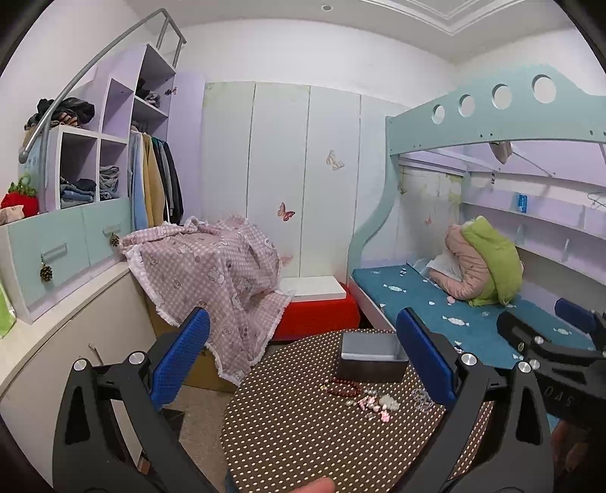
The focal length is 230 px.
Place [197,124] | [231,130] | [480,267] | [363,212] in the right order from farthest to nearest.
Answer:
[363,212], [231,130], [197,124], [480,267]

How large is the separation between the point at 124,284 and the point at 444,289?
1.86 metres

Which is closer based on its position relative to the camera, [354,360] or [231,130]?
[354,360]

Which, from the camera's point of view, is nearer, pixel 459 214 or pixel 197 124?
pixel 197 124

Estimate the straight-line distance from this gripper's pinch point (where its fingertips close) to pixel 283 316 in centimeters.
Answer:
137.5

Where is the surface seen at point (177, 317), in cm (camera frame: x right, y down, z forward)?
(-56.7, 32.8, 90.1)

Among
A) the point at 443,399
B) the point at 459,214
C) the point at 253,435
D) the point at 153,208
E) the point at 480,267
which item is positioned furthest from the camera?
the point at 459,214

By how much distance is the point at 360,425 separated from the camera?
30.9 cm

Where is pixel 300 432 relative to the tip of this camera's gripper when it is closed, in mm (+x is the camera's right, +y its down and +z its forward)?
(-4, 284, 169)

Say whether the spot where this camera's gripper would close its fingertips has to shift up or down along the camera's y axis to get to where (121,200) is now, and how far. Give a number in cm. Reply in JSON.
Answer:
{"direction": "up", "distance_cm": 24.6}

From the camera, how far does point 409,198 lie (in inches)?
69.11

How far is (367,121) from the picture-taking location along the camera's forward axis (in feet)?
5.12

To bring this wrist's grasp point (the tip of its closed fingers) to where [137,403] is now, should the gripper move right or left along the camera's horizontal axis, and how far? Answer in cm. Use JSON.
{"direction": "left", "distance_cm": 4.9}

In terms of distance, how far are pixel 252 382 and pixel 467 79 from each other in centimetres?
303.1

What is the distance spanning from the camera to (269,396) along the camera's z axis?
15.02 inches

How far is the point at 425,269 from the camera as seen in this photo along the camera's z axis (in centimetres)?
166.4

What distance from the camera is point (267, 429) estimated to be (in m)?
0.30

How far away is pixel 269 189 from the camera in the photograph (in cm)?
159.2

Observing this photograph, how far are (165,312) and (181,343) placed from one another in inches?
40.46

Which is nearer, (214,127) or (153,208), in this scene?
(153,208)

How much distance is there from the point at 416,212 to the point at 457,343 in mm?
1207

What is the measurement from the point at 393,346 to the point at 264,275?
3.281 ft

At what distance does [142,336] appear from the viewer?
2.774 ft

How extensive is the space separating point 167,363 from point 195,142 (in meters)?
1.64

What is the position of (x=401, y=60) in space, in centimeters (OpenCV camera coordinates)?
(87.6, -163.4, 145.0)

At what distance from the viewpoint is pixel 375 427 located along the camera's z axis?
0.985ft

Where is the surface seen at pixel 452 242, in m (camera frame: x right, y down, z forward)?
(1.074, -0.010, 1.426)
